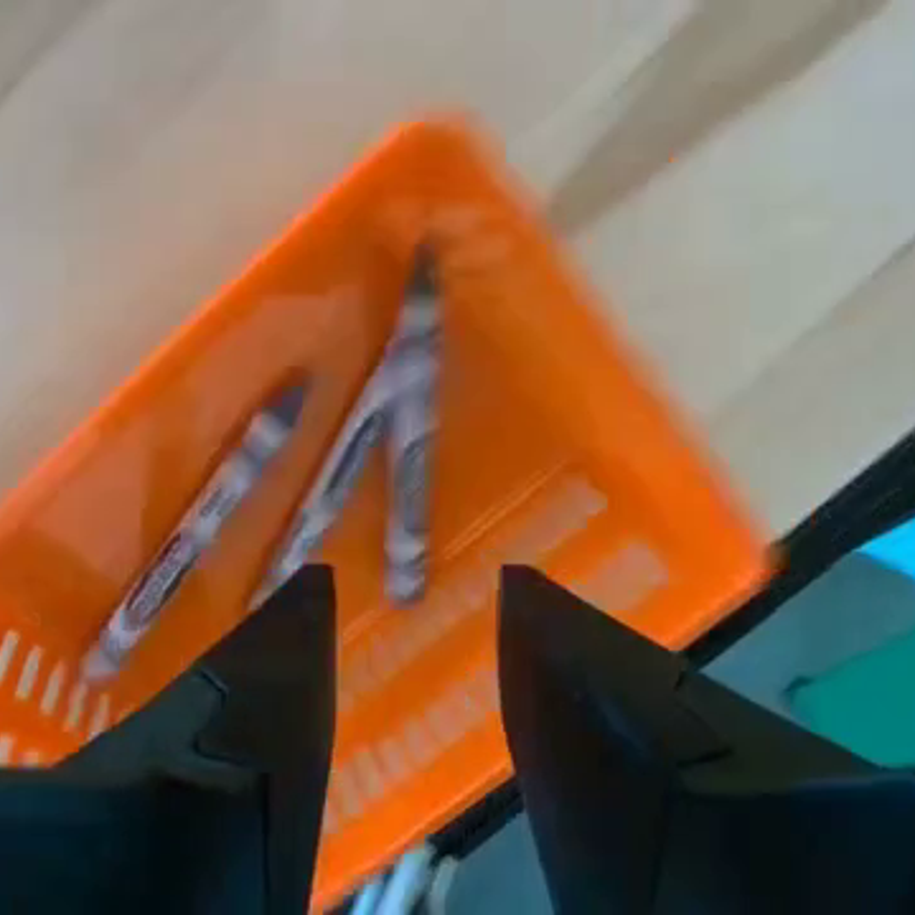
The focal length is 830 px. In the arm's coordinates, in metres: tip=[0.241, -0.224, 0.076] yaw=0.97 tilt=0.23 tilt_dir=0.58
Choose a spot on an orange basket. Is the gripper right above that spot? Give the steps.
Orange basket: at (578, 491)
Going straight down, the gripper lands at: (310, 387)
Gap right in the picture: about 0.064 m
Gap up in the picture: about -0.028 m
Picture right, in the arm's axes = (cos(yaw), sin(yaw)) = (cos(0.97), sin(0.97)) = (0.565, 0.825)
Picture up, in the arm's axes = (-sin(yaw), cos(yaw)) = (-0.825, 0.565)
Move = gap right * picture right + gap up * picture up = 0.064 * (0.565, 0.825) + (-0.028) * (-0.825, 0.565) = (0.059, 0.037) m
Goal = tip + move = (0.241, -0.224) + (0.059, 0.037) = (0.300, -0.187) m
Distance to move = sqrt(0.059^2 + 0.037^2) = 0.070 m
Lined up (within 0.02 m)? 0.070 >= 0.02, so no
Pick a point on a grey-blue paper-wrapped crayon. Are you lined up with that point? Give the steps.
Grey-blue paper-wrapped crayon: at (268, 433)
Going straight down, the gripper lands at: (310, 387)
Gap right in the picture: about -0.010 m
Gap up in the picture: about -0.010 m
Picture right, in the arm's axes = (cos(yaw), sin(yaw)) = (cos(0.97), sin(0.97)) = (0.565, 0.825)
Picture up, in the arm's axes = (-sin(yaw), cos(yaw)) = (-0.825, 0.565)
Move = gap right * picture right + gap up * picture up = -0.010 * (0.565, 0.825) + (-0.010) * (-0.825, 0.565) = (0.003, -0.014) m
Goal = tip + move = (0.241, -0.224) + (0.003, -0.014) = (0.244, -0.238) m
Distance to move = sqrt(0.003^2 + (-0.014)^2) = 0.014 m
Lined up (within 0.02 m)? 0.014 < 0.02, so yes
